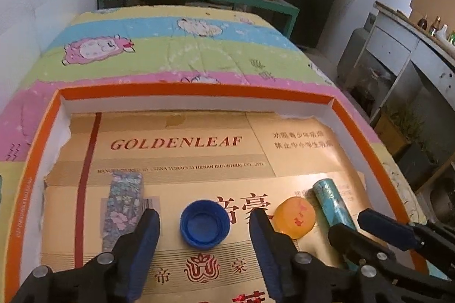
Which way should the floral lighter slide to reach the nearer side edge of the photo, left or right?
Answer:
left
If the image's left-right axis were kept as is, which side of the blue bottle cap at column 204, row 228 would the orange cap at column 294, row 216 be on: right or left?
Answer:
right
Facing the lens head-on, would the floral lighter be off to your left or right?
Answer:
right
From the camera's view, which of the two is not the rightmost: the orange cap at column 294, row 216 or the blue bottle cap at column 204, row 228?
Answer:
the blue bottle cap
